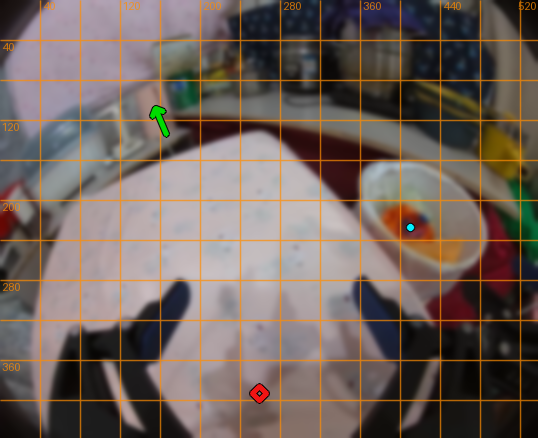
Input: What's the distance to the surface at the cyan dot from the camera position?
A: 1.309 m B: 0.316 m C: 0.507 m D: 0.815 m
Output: B
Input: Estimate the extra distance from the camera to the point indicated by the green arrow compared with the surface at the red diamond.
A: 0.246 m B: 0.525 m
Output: B
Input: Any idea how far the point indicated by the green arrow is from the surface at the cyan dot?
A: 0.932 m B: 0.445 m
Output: A
